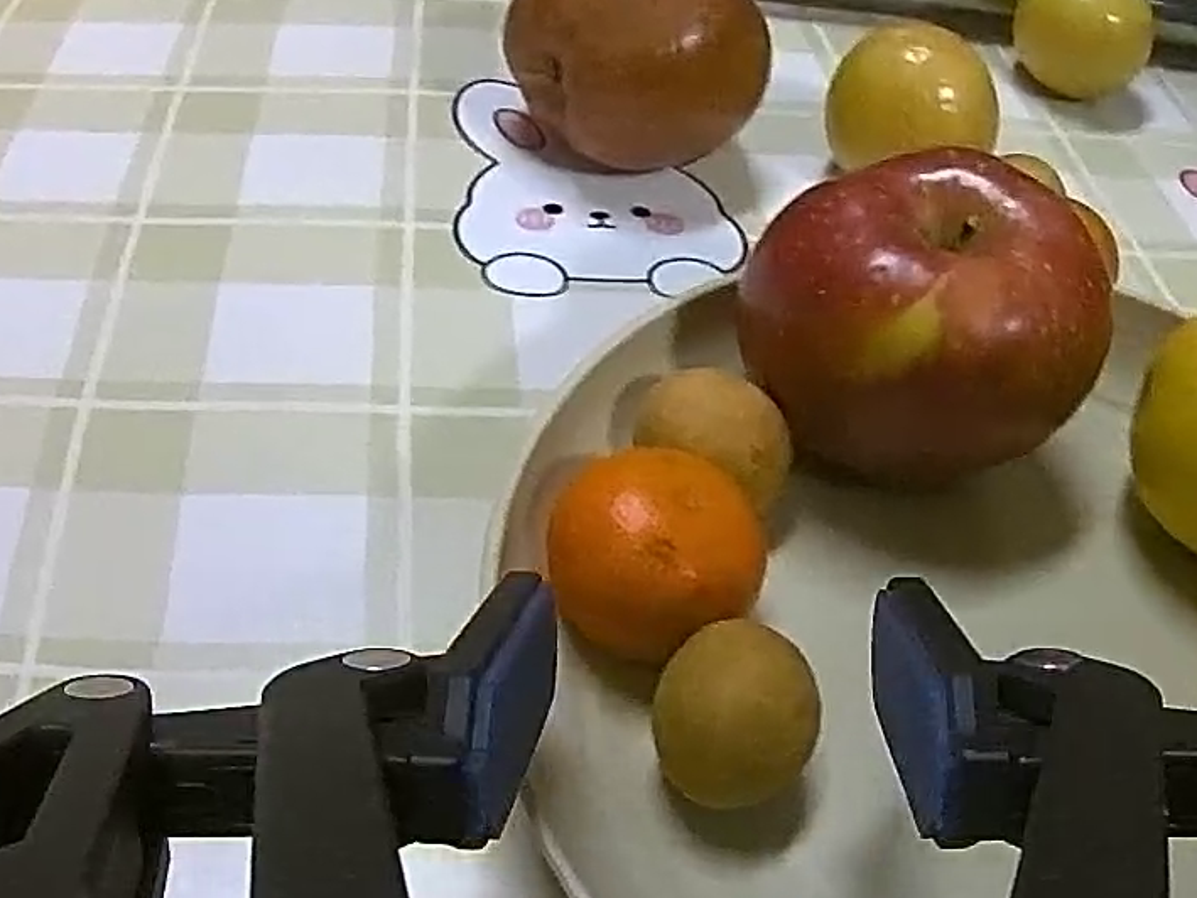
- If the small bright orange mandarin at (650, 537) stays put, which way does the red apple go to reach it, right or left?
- left
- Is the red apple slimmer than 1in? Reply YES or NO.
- NO
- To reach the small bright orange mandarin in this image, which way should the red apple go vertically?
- down
